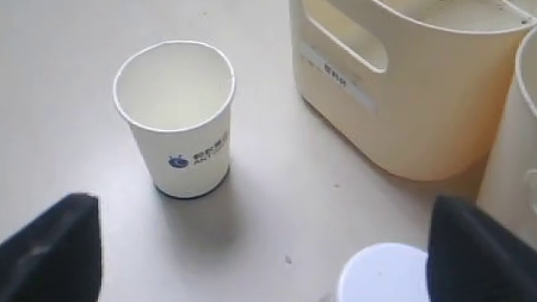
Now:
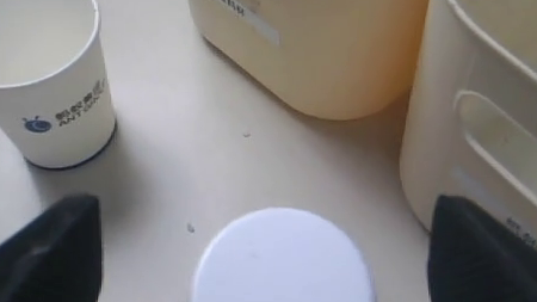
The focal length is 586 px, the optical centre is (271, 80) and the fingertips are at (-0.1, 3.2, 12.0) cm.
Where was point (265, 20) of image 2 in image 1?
[364, 92]
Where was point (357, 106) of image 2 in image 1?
[438, 169]
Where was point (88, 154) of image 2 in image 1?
[207, 189]
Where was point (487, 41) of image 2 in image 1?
out of view
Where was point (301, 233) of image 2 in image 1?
[411, 262]
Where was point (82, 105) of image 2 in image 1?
[213, 149]
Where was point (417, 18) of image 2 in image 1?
[496, 102]
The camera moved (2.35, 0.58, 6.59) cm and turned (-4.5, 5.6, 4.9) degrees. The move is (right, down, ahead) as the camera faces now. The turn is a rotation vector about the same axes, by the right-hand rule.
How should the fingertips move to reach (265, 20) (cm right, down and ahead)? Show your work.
In image 1: (364, 92)
Lens distortion: small
Without the rotation = (364, 92) rotated by (4.5, -5.6, -4.9) degrees = (305, 41)
Parallax in x = 305 - 265 = 40 px
Pixels from centre = 305 - 271 = 34 px
Depth = (focal length * move right - pixels from centre * move ahead) / parallax = (586 * 2.35 - 34 * 6.59) / 40 = (1377.1 - 224.06) / 40 = 1153.04 / 40 = 28.8 cm
Right of the camera = (x - centre x) * depth / focal length = (265 - 271) * 28.8 / 586 = -0.3 cm
Down from the camera = (y - centre y) * depth / focal length = (20 - 80) * 28.8 / 586 = -2.9 cm
Offset = (right, down, depth) - fingertips = (-0.3, -2.9, 28.8) - (-0.1, 3.2, 12.0) = (-0.2, -6.1, 16.8) cm
Would closing now pinch that exact spot? no
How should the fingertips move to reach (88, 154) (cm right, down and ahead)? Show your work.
In image 1: (207, 189)
Lens distortion: small
Without the rotation = (207, 189) rotated by (4.5, -5.6, -4.9) degrees = (157, 151)
Parallax in x = 157 - 88 = 69 px
Pixels from centre = 157 - 271 = -114 px
Depth = (focal length * move right - pixels from centre * move ahead) / parallax = (586 * 2.35 - (-114) * 6.59) / 69 = (1377.1 - (-751.26)) / 69 = 2128.36 / 69 = 30.8 cm
Right of the camera = (x - centre x) * depth / focal length = (88 - 271) * 30.8 / 586 = -9.6 cm
Down from the camera = (y - centre y) * depth / focal length = (154 - 80) * 30.8 / 586 = 3.9 cm
Offset = (right, down, depth) - fingertips = (-9.6, 3.9, 30.8) - (-0.1, 3.2, 12.0) = (-9.5, 0.7, 18.8) cm
Would closing now pinch that exact spot? no
